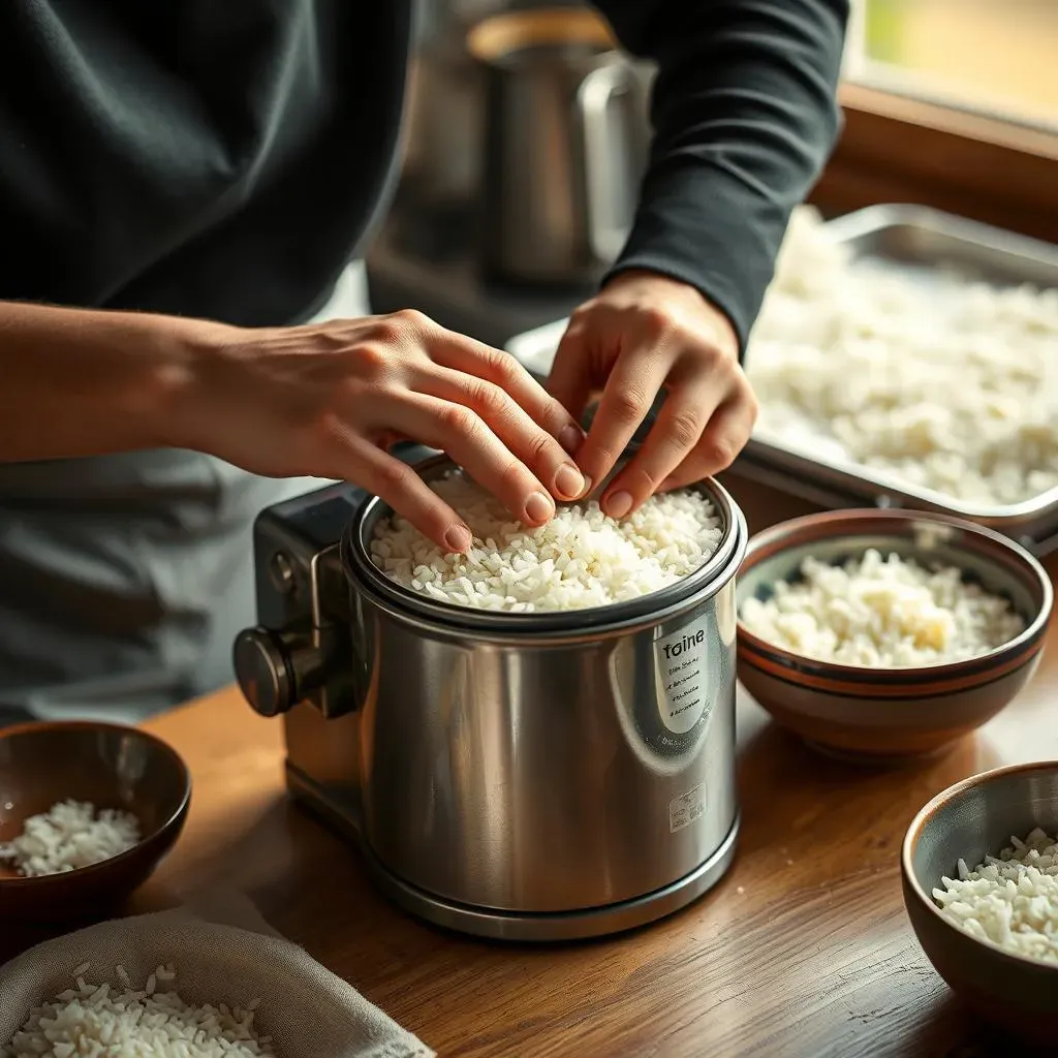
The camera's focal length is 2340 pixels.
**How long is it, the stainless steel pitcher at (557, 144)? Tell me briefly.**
About 21.5 cm, I think.

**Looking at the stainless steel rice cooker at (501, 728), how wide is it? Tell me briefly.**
Around 21.9 cm, I'd say.

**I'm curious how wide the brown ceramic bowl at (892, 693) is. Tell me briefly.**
I'd say 14.3 cm.

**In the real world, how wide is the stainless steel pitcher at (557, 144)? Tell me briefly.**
It measures about 12.7 cm.

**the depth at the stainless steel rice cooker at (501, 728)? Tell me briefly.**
The stainless steel rice cooker at (501, 728) sits about 94.7 cm away.

